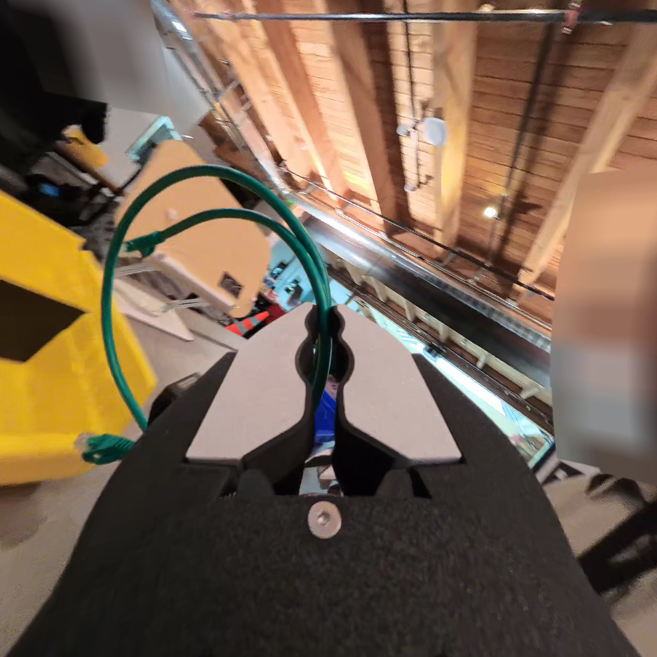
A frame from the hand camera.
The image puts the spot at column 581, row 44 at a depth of 1.8 meters.
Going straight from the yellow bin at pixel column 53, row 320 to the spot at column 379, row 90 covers 4.2 meters.
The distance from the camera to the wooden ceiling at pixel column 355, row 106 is 3.3 meters.
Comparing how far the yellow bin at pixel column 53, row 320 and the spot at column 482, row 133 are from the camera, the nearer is the yellow bin at pixel column 53, row 320.
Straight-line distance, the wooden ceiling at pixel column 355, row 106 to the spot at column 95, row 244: 3.1 meters.
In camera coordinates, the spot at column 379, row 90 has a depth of 3.2 meters.
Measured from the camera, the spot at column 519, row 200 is 3.1 meters away.
